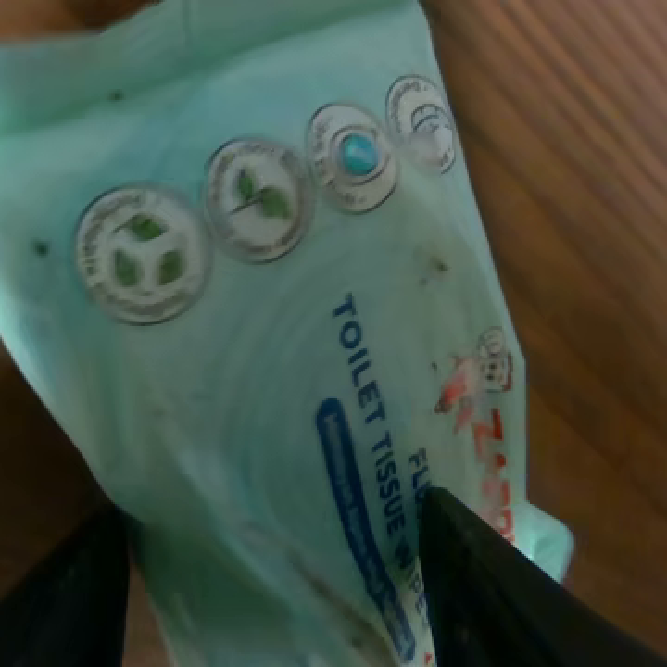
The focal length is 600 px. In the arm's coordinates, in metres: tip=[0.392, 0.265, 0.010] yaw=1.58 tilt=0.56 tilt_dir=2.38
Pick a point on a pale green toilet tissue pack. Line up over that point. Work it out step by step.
Pale green toilet tissue pack: pixel (186, 175)
Spot straight below the gripper: (256, 551)
Offset right in the picture ~ -0.013 m
Offset up in the picture ~ 0.057 m
Picture right, in the arm's axes = (cos(yaw), sin(yaw)) = (cos(1.58), sin(1.58)) = (-0.009, 1.000)
Picture up, in the arm's axes = (-sin(yaw), cos(yaw)) = (-1.000, -0.009)
Move = offset right * picture right + offset up * picture up = -0.013 * (-0.009, 1.000) + 0.057 * (-1.000, -0.009) = (-0.057, -0.014) m
Target = tip + move = (0.392, 0.265) + (-0.057, -0.014) = (0.335, 0.251) m
Length of the move = sqrt((-0.057)**2 + (-0.014)**2) = 0.059 m
Lined up before the move (within 0.02 m)? 0.059 >= 0.02, so no
